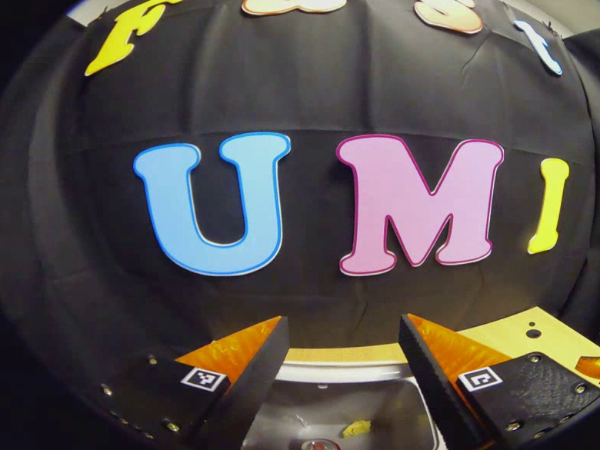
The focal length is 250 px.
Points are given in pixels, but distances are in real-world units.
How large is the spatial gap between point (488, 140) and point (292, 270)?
0.525 meters

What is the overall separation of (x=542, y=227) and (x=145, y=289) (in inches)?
42.47

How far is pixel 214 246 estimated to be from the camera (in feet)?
1.554

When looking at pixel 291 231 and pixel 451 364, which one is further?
pixel 291 231

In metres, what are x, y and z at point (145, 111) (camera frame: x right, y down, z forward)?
(-0.344, -0.257, 0.397)

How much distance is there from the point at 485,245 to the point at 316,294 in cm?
40.6

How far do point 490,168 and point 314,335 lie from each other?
611 millimetres

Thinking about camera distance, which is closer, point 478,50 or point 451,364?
point 451,364

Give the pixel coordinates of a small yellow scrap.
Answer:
(356, 428)

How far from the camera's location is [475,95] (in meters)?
0.351

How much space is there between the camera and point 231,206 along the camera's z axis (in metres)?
0.450

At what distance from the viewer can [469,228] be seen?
0.436 meters

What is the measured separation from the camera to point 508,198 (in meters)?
0.407

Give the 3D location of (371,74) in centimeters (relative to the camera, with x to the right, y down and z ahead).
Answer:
(12.3, -32.5, 37.0)

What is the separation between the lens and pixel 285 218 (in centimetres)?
45.9

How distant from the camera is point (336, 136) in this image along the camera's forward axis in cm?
41.1

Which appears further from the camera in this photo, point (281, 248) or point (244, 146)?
point (281, 248)

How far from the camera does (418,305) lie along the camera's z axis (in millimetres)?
513
